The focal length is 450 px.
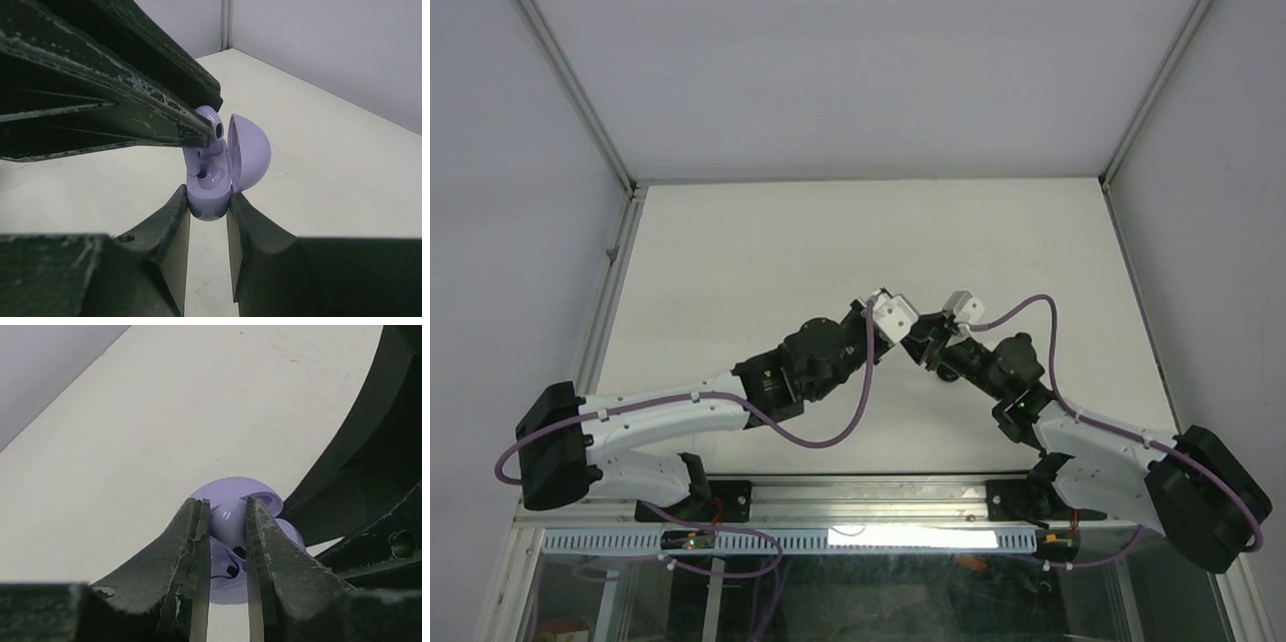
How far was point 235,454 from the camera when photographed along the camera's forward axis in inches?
18.89

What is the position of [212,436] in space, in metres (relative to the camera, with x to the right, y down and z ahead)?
(0.002, -0.053, 0.505)

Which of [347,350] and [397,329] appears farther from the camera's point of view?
[347,350]

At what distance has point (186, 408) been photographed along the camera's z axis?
0.541 meters

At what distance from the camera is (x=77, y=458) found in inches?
22.43

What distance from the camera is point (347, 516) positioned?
0.189m

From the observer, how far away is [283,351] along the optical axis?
0.530m

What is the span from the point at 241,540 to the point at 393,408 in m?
0.068

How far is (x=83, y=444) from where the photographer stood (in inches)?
22.80

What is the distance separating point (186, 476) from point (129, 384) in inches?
7.49

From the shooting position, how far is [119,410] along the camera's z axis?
58.7 cm

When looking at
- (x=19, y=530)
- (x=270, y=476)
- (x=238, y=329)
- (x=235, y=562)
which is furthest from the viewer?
(x=238, y=329)

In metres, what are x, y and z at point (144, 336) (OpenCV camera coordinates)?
(-0.097, -0.214, 0.647)

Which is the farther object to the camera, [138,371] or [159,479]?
[138,371]

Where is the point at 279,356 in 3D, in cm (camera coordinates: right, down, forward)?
(8.2, -15.2, 52.8)

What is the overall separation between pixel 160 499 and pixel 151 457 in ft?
0.201

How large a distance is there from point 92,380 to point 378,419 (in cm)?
55.9

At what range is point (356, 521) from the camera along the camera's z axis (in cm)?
19.3

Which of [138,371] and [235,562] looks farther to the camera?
[138,371]

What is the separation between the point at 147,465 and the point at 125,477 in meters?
0.028

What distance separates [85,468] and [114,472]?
0.047m

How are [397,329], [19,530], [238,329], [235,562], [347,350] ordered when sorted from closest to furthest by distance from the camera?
[397,329], [235,562], [347,350], [19,530], [238,329]

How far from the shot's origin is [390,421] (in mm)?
145
